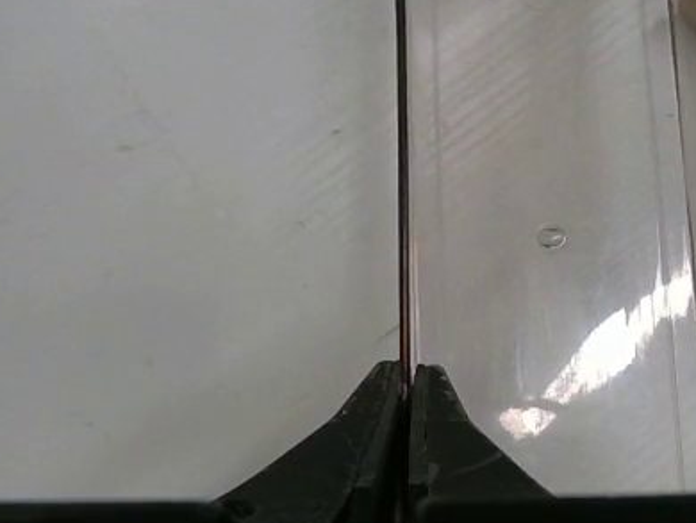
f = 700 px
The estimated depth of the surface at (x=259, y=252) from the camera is twenty-two centimetres.
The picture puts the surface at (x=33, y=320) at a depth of twenty-two centimetres.
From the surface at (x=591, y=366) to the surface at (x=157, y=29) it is seventeen centimetres.
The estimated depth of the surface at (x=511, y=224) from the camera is twenty-three centimetres.
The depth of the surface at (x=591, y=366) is twenty-two centimetres.
